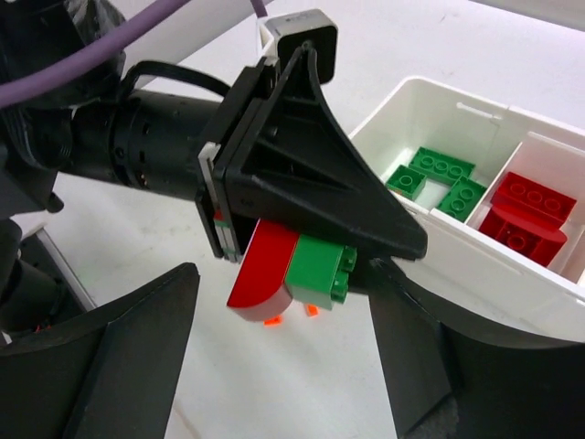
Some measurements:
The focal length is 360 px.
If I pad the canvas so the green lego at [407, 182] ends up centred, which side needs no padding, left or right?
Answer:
Left
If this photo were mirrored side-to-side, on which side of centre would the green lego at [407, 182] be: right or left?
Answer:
Left
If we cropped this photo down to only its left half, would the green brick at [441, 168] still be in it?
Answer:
No
